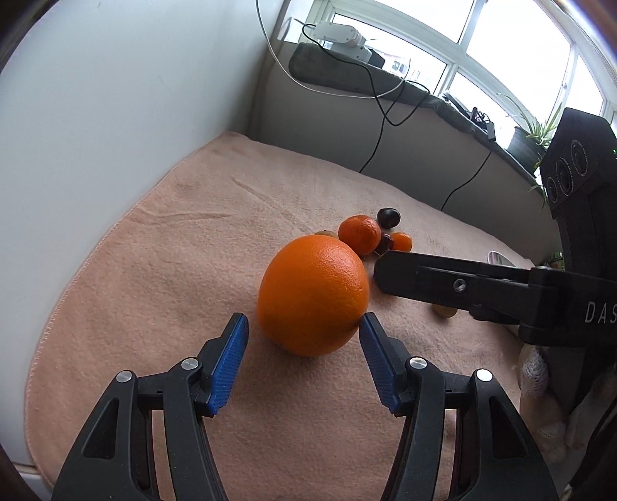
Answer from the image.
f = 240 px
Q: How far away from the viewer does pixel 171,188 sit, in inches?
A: approximately 8.1in
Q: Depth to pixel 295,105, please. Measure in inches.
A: approximately 16.5in
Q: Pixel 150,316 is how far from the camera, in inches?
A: approximately 4.8in
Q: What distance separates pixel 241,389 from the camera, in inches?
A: approximately 4.5in
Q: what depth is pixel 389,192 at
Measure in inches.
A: approximately 13.7in
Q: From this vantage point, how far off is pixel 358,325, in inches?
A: approximately 4.7in
